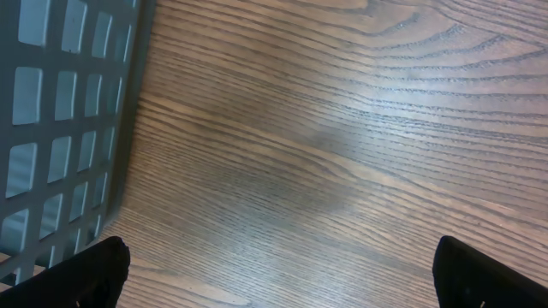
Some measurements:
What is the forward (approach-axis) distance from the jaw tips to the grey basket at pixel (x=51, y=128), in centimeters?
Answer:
6.3 cm
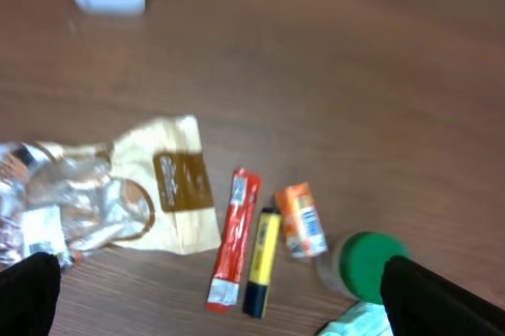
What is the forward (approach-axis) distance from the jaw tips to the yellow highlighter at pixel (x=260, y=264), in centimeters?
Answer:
20.5 cm
